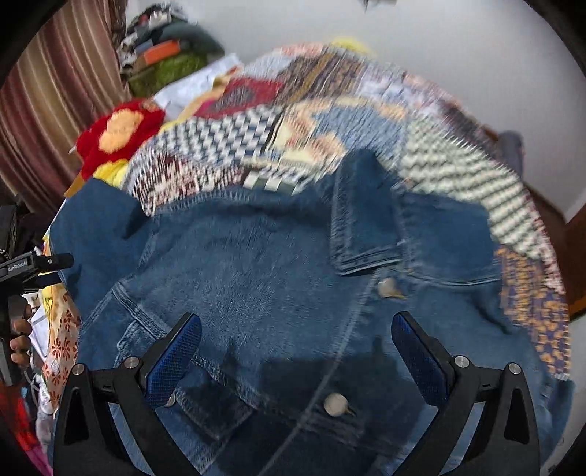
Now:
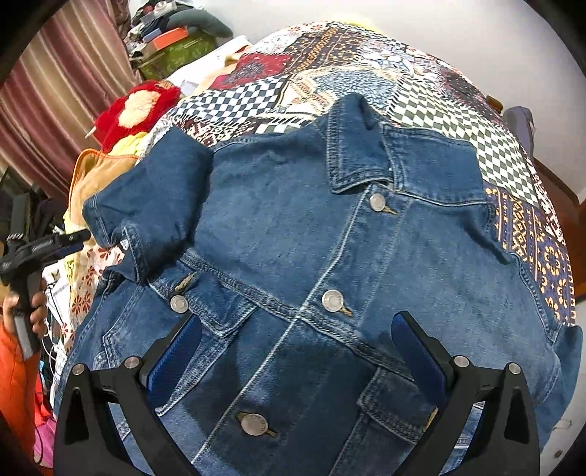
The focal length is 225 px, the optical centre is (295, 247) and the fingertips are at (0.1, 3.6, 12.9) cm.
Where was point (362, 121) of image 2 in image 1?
[374, 188]
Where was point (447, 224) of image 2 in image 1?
[458, 305]
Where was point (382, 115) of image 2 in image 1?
[389, 171]
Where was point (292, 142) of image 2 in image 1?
[289, 209]
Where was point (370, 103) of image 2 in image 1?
[376, 153]
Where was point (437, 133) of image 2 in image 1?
[449, 195]
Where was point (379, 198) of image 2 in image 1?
[389, 283]
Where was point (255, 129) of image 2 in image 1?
[244, 179]
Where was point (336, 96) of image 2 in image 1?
[339, 144]
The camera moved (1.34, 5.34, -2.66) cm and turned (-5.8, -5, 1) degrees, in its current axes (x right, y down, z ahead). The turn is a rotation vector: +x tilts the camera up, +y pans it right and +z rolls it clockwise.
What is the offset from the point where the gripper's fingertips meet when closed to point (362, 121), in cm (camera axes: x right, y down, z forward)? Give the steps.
Match in image 1: (374, 188)
Lens distortion: too large to triangulate
Depth ≈ 18.5 cm
Right of the camera ≈ 6.4 cm
Down from the camera ≈ -12.1 cm
Offset = (right, down, depth) − fingertips = (6.4, -12.1, 18.5) − (0.1, 3.6, 12.9) = (6.3, -15.7, 5.6) cm
Between the fingers? no
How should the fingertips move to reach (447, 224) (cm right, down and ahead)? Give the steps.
Match in image 1: (458, 305)
Lens distortion: too large to triangulate
Depth ≈ 17.4 cm
Right of the camera ≈ 14.1 cm
Down from the camera ≈ -2.2 cm
Offset = (right, down, depth) − fingertips = (14.1, -2.2, 17.4) − (0.1, 3.6, 12.9) = (14.0, -5.8, 4.5) cm
Between the fingers? no
